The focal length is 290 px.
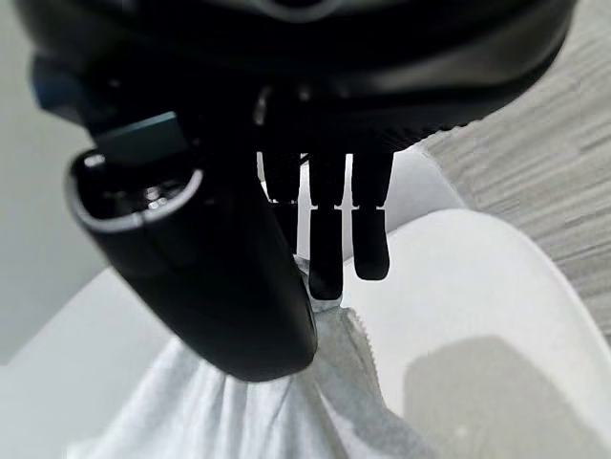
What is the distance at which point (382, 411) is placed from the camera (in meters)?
0.20

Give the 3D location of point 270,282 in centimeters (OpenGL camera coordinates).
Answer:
(-0.9, -1.1, -7.3)

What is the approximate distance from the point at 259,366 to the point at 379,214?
0.293ft

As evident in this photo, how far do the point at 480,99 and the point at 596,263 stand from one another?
2.874 feet

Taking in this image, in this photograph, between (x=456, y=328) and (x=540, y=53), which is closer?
(x=540, y=53)

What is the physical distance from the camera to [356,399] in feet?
0.62

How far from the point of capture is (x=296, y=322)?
0.281 feet

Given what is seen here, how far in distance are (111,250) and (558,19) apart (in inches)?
4.21

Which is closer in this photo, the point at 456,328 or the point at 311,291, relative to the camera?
the point at 311,291

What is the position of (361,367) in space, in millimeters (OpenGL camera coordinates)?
(37, -83, -187)

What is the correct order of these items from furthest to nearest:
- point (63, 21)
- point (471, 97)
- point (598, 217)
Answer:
point (598, 217), point (471, 97), point (63, 21)

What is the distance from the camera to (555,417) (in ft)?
0.94

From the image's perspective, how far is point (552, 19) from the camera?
0.06 meters

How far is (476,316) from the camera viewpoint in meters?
0.37

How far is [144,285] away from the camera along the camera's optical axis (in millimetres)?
66

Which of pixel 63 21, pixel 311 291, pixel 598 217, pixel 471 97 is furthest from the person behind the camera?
pixel 598 217

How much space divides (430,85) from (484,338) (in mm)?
381

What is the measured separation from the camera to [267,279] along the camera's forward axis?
0.07m

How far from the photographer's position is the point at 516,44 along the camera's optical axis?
61 millimetres

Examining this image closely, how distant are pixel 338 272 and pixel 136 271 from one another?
0.09 metres

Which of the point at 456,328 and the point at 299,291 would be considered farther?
the point at 456,328

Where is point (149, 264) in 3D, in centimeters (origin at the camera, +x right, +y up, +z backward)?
(-3.3, -0.5, -6.1)

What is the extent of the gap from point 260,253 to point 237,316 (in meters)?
0.02
